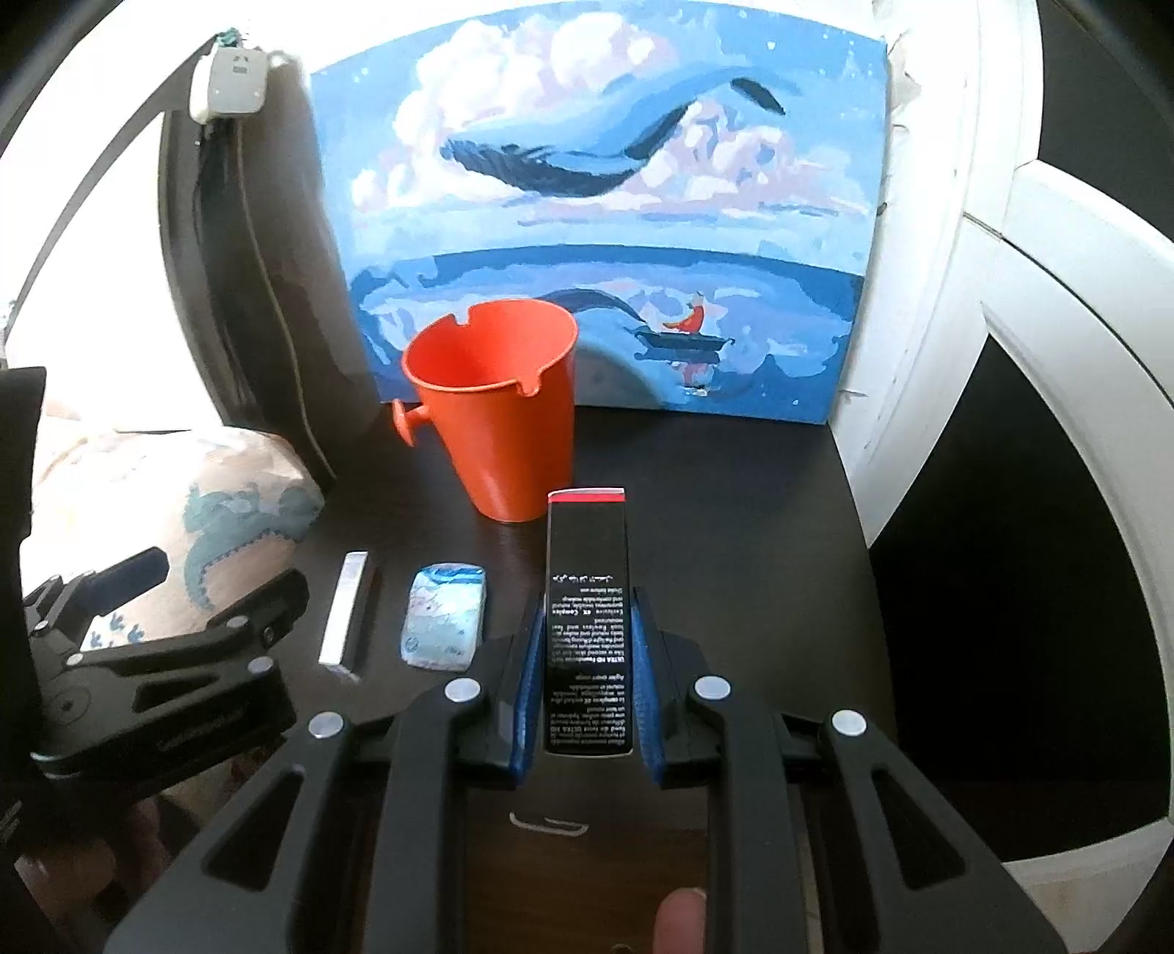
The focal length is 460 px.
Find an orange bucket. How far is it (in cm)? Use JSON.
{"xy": [500, 412], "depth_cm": 26.8}
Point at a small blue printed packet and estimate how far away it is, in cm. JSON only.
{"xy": [445, 615], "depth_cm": 30.6}
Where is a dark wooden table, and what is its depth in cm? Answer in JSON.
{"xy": [734, 514], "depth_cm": 36.4}
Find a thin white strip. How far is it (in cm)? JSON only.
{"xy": [345, 618], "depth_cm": 29.4}
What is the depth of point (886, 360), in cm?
39.8
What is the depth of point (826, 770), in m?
0.056
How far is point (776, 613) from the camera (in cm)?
30.5
